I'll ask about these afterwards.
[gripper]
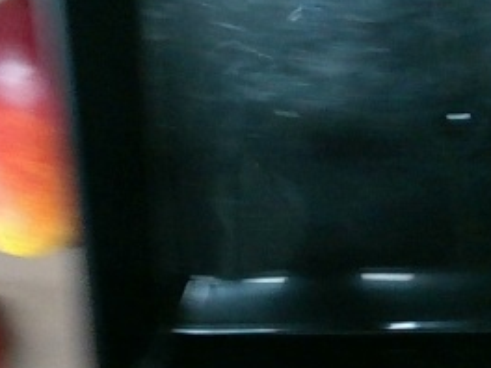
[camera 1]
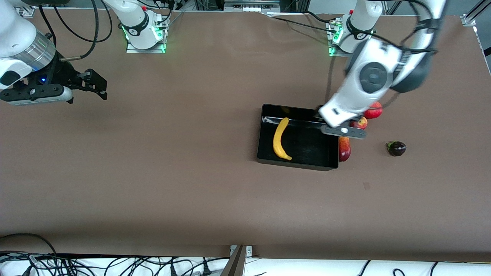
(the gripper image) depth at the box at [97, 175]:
11 inches
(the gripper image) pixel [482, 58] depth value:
13 inches
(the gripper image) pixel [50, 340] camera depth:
16 inches
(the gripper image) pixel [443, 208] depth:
14 inches
